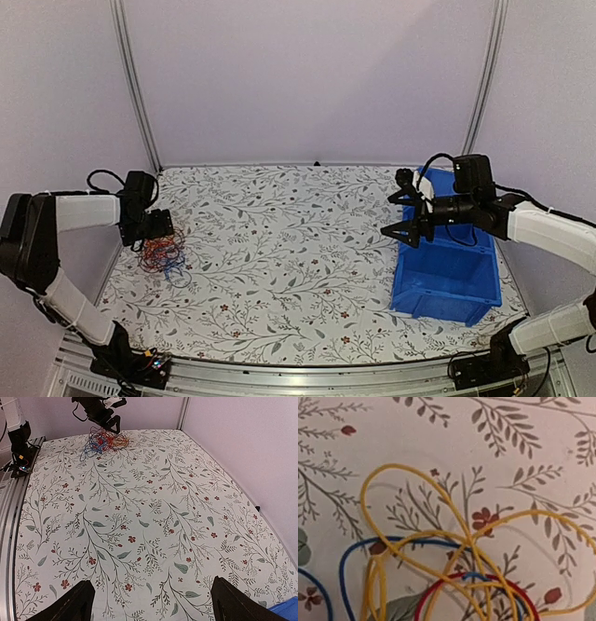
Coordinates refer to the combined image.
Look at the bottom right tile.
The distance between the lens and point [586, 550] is 17cm.
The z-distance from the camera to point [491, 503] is 17cm.
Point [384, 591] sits 15cm from the camera.
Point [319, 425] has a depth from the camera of 17cm.
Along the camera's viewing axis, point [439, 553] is 16cm out.
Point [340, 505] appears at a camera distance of 16cm.
